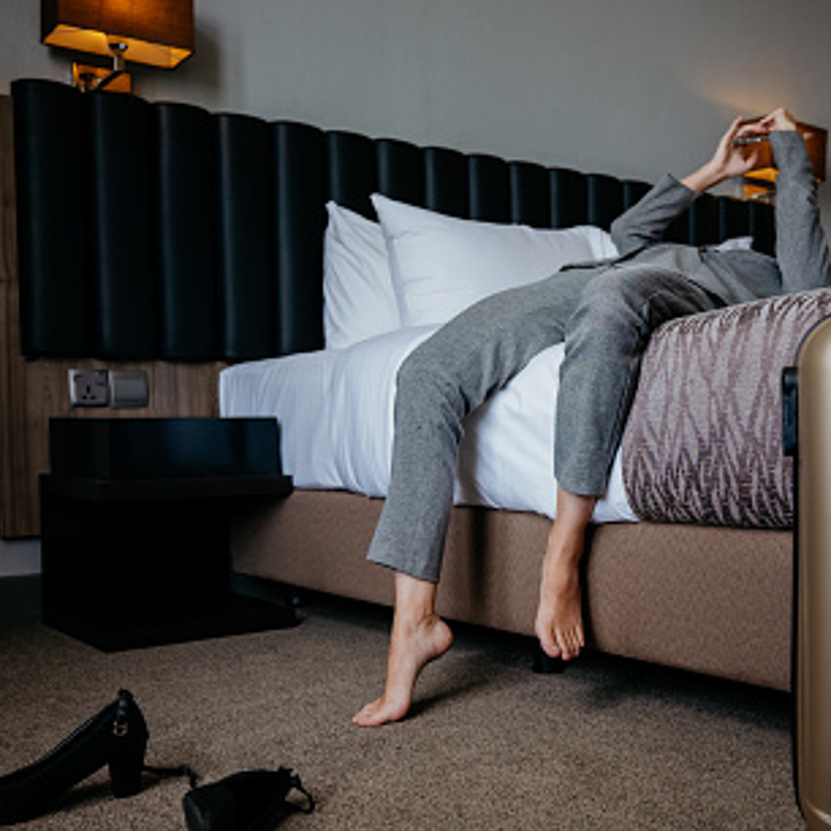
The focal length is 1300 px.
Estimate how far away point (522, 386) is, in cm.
193.0
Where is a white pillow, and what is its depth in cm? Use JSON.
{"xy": [471, 259], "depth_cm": 279.9}
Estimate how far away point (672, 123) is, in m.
3.911
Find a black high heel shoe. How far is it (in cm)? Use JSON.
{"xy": [61, 772], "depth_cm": 146.2}
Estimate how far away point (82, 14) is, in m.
2.563
